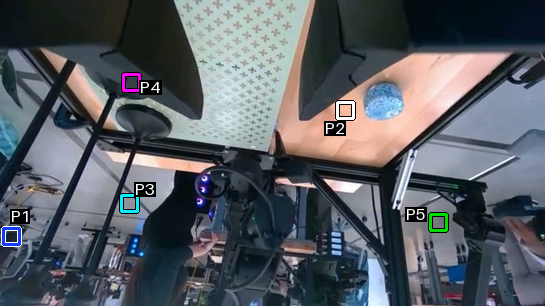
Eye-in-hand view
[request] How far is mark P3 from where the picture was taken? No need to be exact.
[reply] 4.0 m
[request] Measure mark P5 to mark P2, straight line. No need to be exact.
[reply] 3.8 m
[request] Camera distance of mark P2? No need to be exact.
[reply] 0.5 m
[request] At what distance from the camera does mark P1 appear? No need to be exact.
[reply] 4.6 m
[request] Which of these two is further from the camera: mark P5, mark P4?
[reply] Mark P5
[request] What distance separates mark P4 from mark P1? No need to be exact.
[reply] 6.5 m
